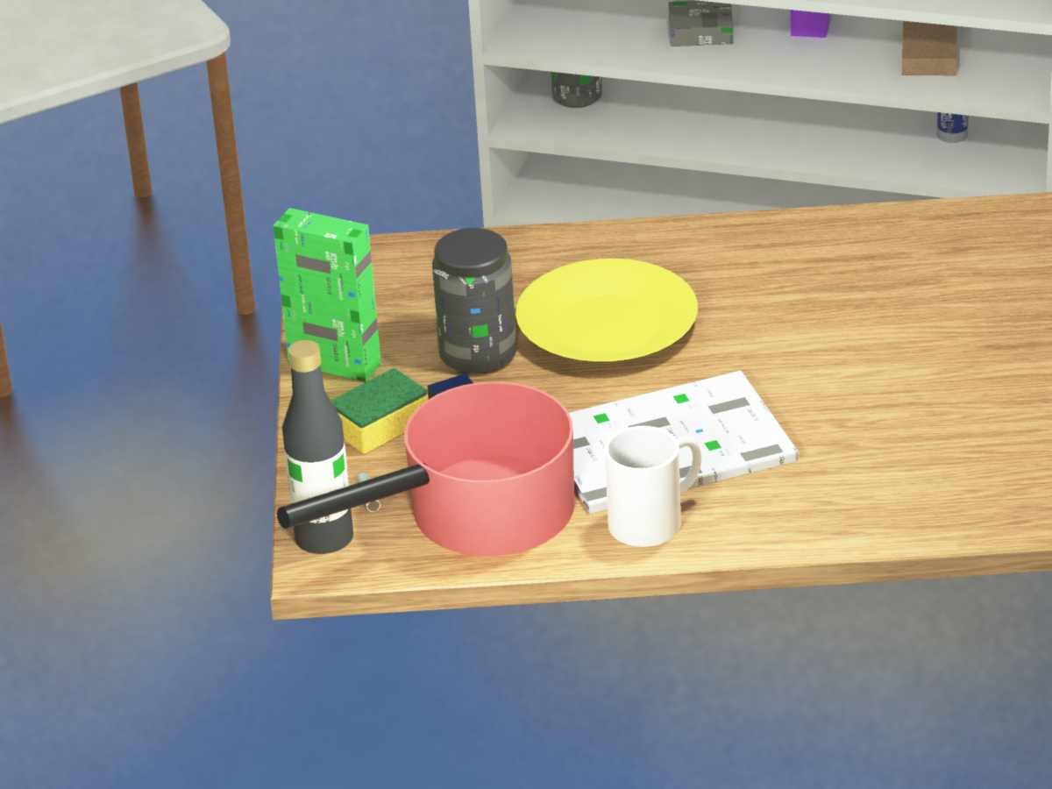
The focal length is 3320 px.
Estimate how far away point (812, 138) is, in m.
4.611
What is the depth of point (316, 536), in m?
3.325
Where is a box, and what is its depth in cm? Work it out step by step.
Pixel: (329, 290)
Edges: (282, 299), (373, 290)
Size in the image = sqrt((373 - 282)^2 + (299 - 290)^2) = 91 px
Real size ≈ 10.3 cm
Depth = focal length * real size / size in the image = 3320 * 10.3 / 91 = 375.8 cm
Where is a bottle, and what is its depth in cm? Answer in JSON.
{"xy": [315, 451], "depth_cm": 326.3}
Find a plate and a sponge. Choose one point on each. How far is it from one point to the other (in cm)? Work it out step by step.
Plate: at (607, 309), depth ≈ 365.9 cm
Sponge: at (379, 409), depth ≈ 346.6 cm
Difference across the image ≈ 26.6 cm
Depth difference = 365.9 - 346.6 = 19.3 cm
Distance = sqrt(difference across the image^2 + depth difference^2) = sqrt(26.6^2 + 19.3^2) = 32.9 cm
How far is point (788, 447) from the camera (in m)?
3.425
